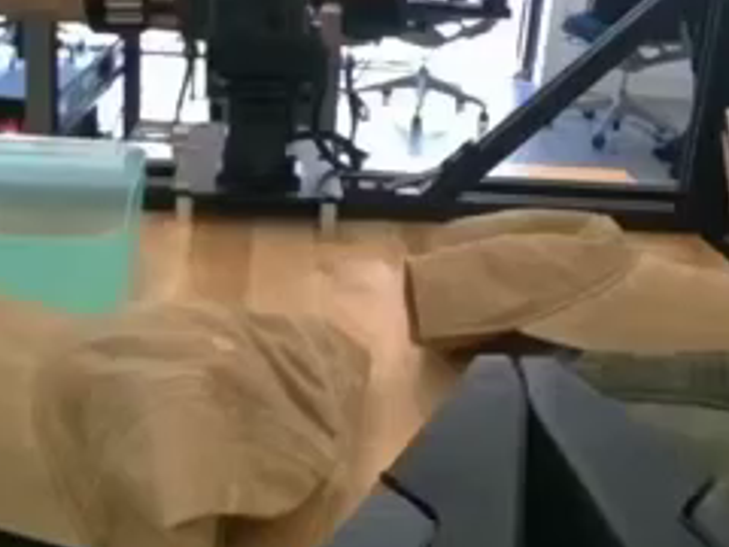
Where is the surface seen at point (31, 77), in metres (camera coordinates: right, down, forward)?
(-0.700, -0.417, 2.121)

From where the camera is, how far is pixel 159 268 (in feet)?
2.125

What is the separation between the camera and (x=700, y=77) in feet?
2.492

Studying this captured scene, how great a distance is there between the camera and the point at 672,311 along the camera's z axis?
508mm

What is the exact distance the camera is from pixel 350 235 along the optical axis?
0.738 m

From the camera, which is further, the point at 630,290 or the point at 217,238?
the point at 217,238

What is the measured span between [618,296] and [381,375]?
13.3 cm

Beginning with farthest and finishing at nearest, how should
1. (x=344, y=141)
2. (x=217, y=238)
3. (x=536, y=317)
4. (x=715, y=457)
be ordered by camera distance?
1. (x=344, y=141)
2. (x=217, y=238)
3. (x=536, y=317)
4. (x=715, y=457)

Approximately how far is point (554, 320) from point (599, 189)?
36.7 cm

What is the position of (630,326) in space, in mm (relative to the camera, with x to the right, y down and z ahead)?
(137, 27, 499)

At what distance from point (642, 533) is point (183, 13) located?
540mm

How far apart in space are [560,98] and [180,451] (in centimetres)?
50.0

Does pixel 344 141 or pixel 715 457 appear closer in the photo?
pixel 715 457

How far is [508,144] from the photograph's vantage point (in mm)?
766

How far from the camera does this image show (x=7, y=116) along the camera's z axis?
2576 millimetres

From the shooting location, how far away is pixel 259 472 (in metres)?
0.350

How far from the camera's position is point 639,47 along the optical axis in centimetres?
74.0

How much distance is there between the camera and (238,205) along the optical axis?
0.750m

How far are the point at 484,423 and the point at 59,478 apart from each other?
28.6 cm

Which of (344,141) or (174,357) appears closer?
(174,357)

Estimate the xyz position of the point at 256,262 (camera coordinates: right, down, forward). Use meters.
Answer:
(-0.071, -0.008, 0.671)

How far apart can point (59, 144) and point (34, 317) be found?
34.6 centimetres

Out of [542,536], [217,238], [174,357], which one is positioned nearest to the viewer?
[542,536]
